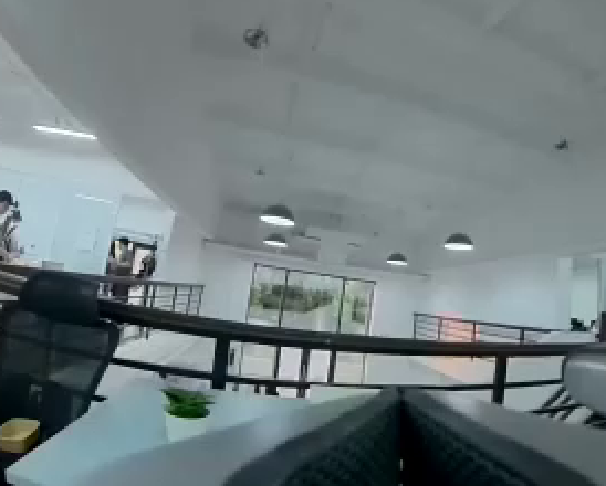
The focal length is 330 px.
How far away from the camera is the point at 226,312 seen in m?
7.452

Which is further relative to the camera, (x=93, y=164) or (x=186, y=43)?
(x=93, y=164)

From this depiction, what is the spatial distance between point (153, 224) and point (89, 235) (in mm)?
1052

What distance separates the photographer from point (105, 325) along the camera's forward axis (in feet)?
4.079

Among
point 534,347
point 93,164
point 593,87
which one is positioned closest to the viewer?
point 534,347

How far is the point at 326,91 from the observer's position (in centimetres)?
384.4

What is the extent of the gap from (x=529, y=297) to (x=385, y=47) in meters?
4.431

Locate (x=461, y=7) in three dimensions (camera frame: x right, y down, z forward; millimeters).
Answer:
(1220, -2001, 2181)

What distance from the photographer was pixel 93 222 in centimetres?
529.4

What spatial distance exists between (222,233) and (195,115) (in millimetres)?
3441

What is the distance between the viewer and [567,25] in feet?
6.171

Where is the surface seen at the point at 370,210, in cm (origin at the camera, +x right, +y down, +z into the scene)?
(139.0, -67.2, 684.9)

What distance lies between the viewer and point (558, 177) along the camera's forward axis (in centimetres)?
392.2

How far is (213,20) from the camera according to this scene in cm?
306.5

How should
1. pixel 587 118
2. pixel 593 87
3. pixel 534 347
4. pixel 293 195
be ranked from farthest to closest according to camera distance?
pixel 293 195 → pixel 587 118 → pixel 593 87 → pixel 534 347

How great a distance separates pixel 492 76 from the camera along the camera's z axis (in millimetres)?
2800

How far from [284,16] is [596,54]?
2.996 meters

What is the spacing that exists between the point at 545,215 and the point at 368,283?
14.308ft

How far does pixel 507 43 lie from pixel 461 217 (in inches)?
169.04

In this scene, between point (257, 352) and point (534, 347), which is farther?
point (257, 352)

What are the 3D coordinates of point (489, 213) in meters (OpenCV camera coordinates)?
(3.373, -0.532, 5.388)

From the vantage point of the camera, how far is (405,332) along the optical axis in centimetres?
745.8
